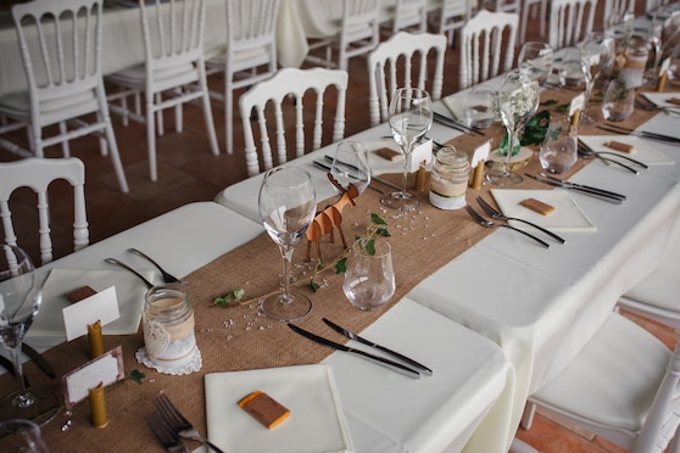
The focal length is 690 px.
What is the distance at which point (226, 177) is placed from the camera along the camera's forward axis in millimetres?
3303

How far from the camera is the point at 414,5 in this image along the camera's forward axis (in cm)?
435

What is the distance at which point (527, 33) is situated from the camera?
5.84 m

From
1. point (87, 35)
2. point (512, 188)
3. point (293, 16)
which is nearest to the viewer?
point (512, 188)

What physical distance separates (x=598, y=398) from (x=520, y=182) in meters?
0.53

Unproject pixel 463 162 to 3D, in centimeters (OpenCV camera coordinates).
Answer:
(27, -14, 150)

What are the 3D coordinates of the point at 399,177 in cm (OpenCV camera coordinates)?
(15, -12, 170)

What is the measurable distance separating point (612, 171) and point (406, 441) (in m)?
1.12

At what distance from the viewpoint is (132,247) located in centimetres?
139

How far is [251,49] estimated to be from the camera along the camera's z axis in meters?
3.55

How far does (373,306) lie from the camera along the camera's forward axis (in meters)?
1.20

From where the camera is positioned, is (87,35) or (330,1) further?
(330,1)

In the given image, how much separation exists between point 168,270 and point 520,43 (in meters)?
4.72

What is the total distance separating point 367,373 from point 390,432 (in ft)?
0.40

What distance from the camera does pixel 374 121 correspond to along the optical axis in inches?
90.7

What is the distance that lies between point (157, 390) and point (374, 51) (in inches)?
61.5

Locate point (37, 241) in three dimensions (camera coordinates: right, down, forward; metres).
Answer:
(-1.22, 0.06, 2.77)

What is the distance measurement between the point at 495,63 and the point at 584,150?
47.2 inches

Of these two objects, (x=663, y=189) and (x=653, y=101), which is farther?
(x=653, y=101)

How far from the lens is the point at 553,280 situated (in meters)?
1.31

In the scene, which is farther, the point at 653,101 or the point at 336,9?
the point at 336,9

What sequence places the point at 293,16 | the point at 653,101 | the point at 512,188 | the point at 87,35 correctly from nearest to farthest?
the point at 512,188 < the point at 653,101 < the point at 87,35 < the point at 293,16

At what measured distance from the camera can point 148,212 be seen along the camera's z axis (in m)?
3.01
